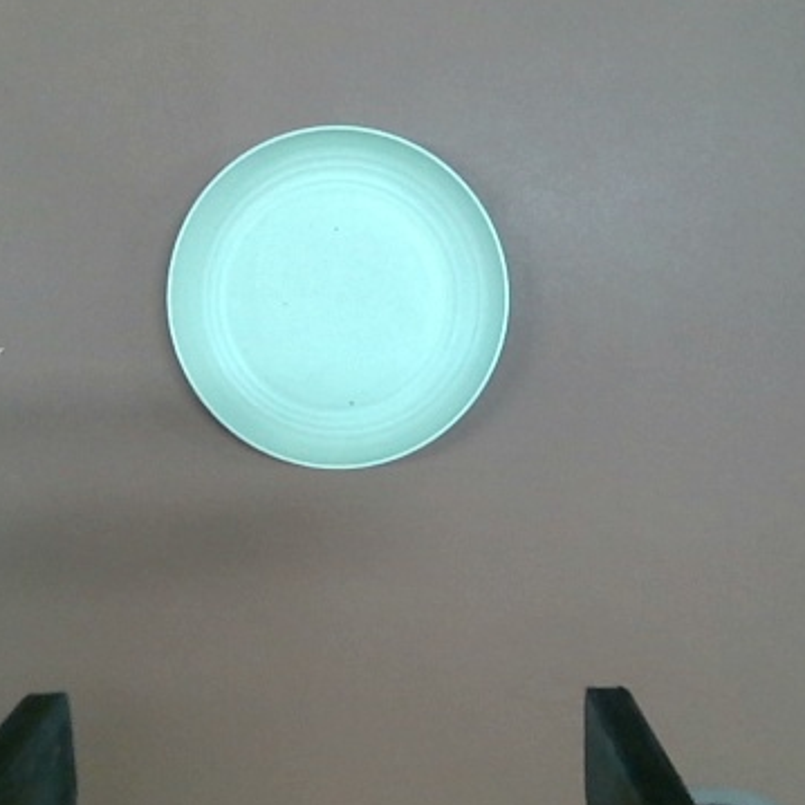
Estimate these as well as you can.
What's the fingertip-to-target distance if the target is the green plate at (x=339, y=297), in centimetres? Write numbers in words.
forty-four centimetres

